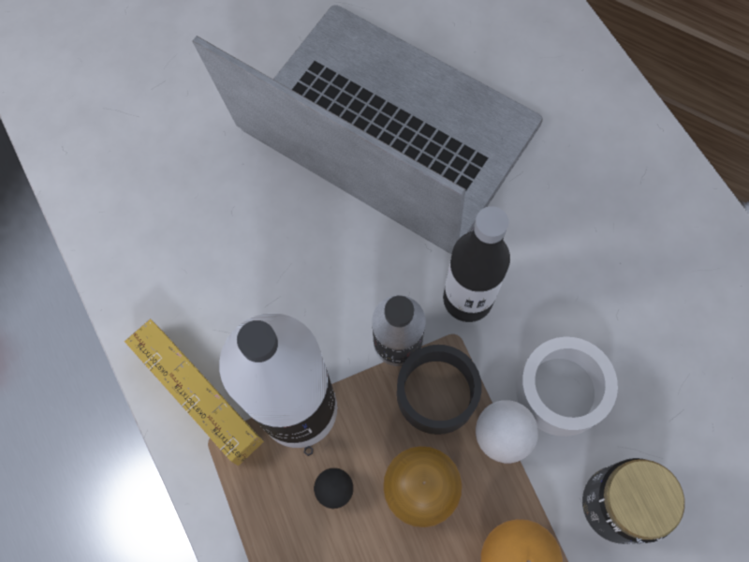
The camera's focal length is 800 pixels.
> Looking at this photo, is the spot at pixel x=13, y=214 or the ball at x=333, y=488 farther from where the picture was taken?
the spot at pixel x=13, y=214
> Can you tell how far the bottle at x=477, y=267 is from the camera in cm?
79.0cm
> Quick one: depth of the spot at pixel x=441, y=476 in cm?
81.2cm
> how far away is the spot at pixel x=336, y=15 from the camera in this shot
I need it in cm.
106.8cm
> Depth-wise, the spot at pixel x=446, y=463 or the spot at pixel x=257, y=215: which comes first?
the spot at pixel x=446, y=463
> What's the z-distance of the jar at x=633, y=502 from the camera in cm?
77.7cm
